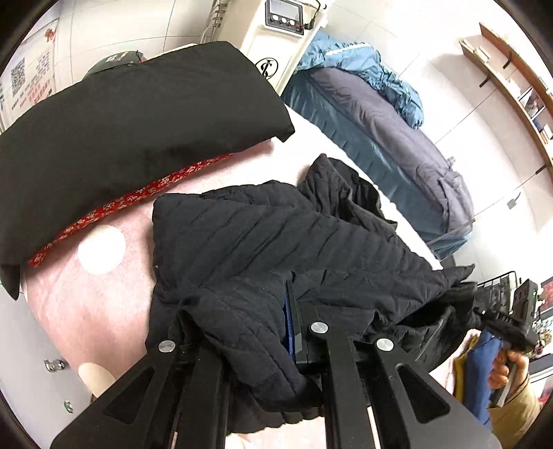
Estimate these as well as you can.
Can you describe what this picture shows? A gripper reaches over a black quilted jacket on a pink spotted bed, with a black pillow or cushion nearby, another bed-like piece with bedding behind, and a person's hand holding a black device at the right.
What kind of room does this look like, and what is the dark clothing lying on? It looks like a bedroom, with the dark clothing lying on a pink bedspread with pale dots.
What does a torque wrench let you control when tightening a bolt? How much turning force is applied
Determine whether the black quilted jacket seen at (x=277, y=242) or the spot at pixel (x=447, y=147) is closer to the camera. It looks like the black quilted jacket seen at (x=277, y=242) is nearer.
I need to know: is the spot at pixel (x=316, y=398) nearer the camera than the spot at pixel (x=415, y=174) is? yes
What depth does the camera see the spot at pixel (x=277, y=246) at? I'd estimate 0.223 m.
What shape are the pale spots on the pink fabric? Round, like circles
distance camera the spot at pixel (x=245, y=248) The camera is 0.217 m from the spot at pixel (x=245, y=248).
